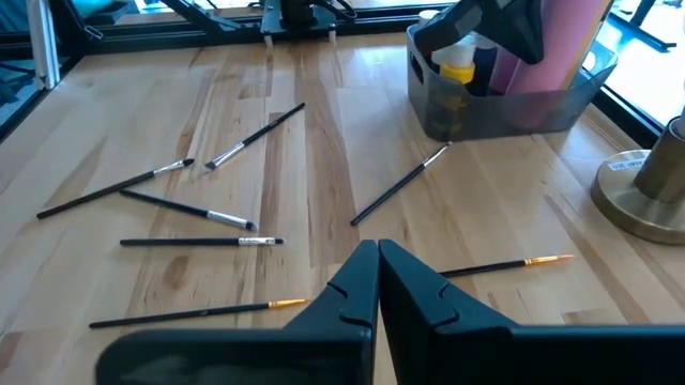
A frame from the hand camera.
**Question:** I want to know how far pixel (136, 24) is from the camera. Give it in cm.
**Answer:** 61.1 cm

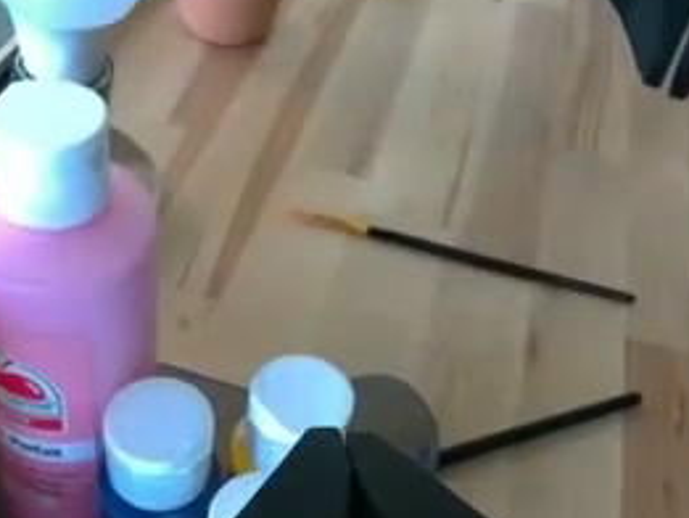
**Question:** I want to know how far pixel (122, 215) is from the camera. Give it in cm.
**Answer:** 19.8 cm

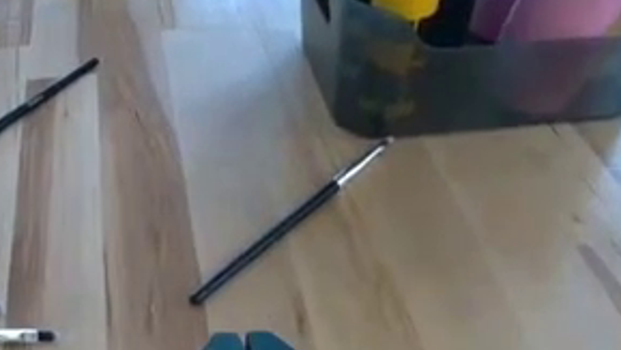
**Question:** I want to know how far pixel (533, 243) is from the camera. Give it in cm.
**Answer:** 35.2 cm

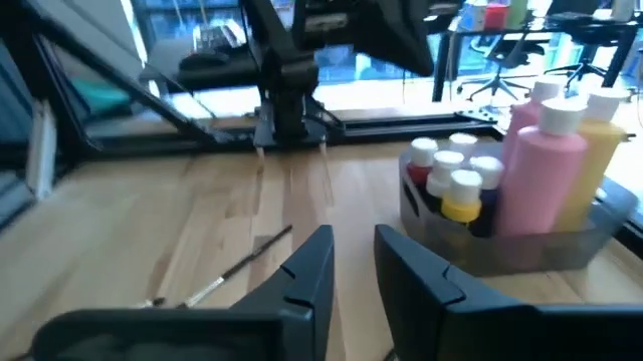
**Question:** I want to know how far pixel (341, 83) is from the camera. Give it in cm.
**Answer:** 354.9 cm

